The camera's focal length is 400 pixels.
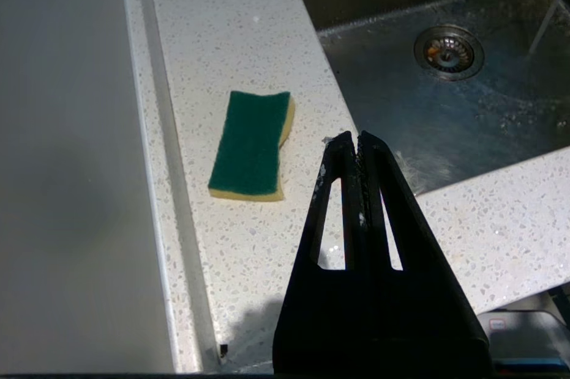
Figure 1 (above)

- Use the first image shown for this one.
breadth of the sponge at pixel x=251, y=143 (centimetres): 5.9
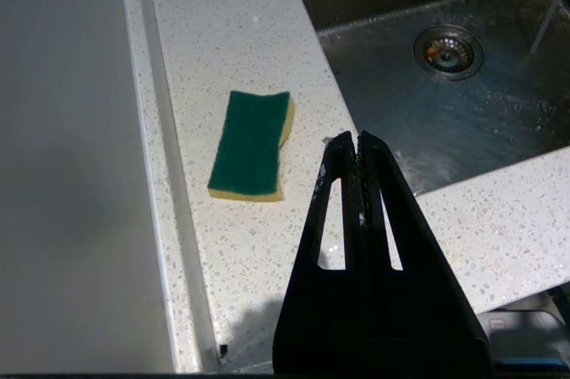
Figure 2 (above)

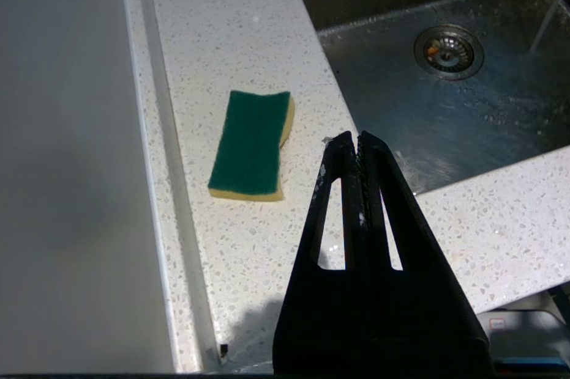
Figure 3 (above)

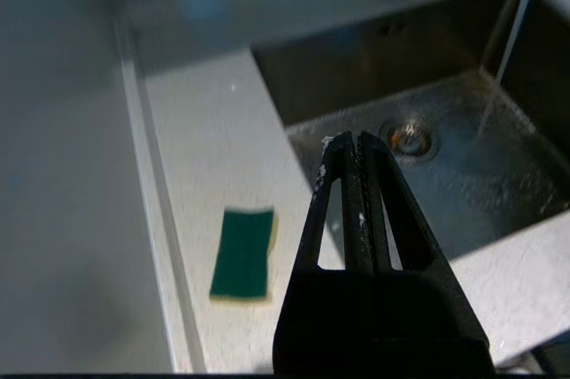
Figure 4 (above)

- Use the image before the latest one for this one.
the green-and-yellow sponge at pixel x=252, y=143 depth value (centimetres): 36.8
